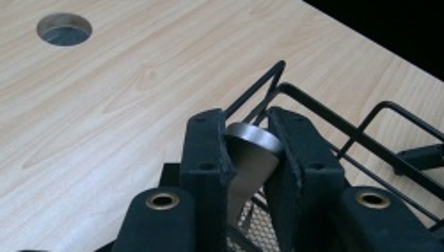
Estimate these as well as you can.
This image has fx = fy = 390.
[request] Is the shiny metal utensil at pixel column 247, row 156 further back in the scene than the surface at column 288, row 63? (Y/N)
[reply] N
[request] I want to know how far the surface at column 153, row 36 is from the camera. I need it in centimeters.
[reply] 39.1
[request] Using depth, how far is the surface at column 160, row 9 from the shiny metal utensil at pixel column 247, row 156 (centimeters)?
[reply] 35.3
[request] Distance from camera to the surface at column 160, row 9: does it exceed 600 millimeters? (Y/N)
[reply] N
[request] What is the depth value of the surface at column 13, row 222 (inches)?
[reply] 9.7
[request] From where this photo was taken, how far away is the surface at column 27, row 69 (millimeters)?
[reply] 331
